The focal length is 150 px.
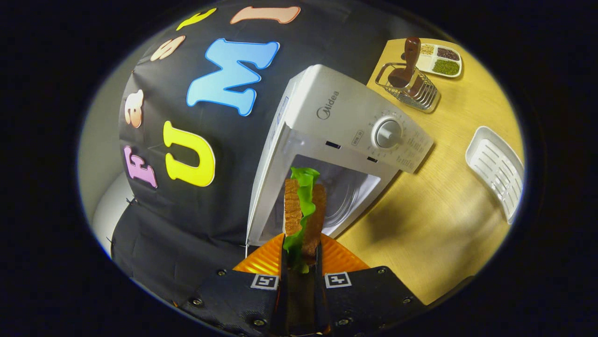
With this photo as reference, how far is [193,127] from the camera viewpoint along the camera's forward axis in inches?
18.70

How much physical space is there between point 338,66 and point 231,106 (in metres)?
0.41

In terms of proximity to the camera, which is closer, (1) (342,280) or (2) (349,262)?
(1) (342,280)

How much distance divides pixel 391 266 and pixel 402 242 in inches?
2.57

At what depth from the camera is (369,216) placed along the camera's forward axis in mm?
320

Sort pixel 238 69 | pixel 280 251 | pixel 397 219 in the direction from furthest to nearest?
1. pixel 238 69
2. pixel 397 219
3. pixel 280 251

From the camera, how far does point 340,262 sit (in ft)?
0.26

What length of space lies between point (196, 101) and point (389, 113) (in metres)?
0.63

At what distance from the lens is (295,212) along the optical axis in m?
0.12

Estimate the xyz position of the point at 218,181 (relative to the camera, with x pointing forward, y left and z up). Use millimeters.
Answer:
(613, 369, -53)

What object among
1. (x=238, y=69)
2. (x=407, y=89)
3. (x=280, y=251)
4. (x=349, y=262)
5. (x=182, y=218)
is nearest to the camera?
(x=349, y=262)

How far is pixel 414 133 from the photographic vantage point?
0.16 m

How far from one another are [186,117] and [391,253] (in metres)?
0.82

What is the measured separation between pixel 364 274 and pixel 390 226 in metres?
0.26

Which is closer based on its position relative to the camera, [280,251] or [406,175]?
[280,251]

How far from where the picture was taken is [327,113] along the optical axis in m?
0.14

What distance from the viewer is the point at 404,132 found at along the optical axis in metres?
0.15

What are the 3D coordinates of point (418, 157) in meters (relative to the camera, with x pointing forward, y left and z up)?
(0.188, -0.196, 0.026)

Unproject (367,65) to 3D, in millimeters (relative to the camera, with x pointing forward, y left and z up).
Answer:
(361, -243, 426)

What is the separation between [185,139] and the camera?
481 mm

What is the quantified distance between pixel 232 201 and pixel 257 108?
0.50 m

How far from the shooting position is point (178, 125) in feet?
1.49

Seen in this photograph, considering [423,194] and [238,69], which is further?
[238,69]
